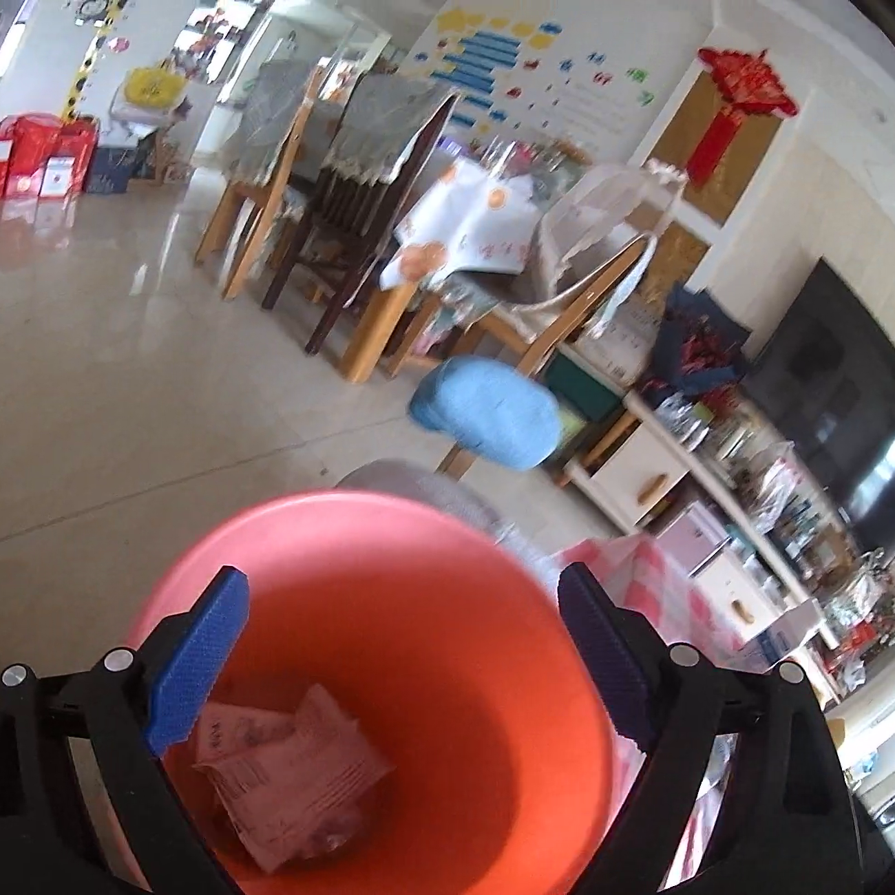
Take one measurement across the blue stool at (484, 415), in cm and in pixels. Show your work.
Real size ≈ 15.3 cm
Opposite edges: (477, 357), (490, 459)
Apparent size = sqrt((490 - 477)^2 + (459 - 357)^2) = 103 px
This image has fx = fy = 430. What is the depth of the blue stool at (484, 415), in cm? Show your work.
Depth = focal length * real size / apparent size = 430 * 15.3 / 103 = 63.9 cm
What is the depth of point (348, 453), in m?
1.088
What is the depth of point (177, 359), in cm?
100.7
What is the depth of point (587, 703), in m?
0.172
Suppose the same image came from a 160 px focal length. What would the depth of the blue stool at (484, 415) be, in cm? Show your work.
Depth = focal length * real size / apparent size = 160 * 15.3 / 103 = 23.8 cm
